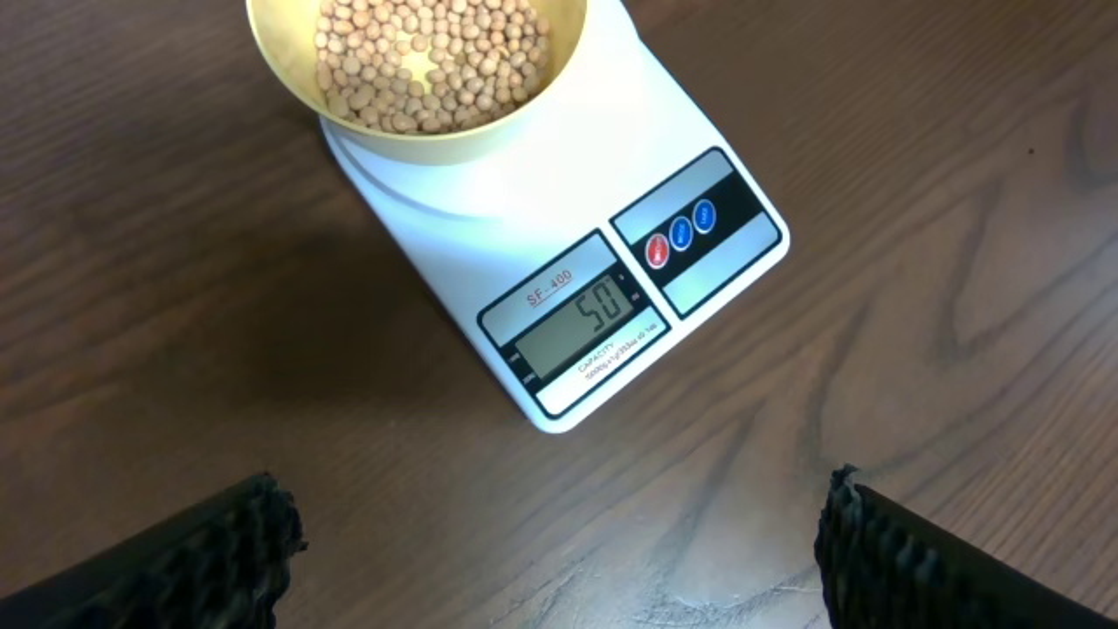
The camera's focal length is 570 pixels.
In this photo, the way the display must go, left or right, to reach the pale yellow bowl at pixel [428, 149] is left.
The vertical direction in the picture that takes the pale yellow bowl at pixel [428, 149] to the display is down.
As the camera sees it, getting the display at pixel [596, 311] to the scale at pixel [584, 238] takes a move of 0.2 in to the left, 1.3 in up and 0.1 in forward.
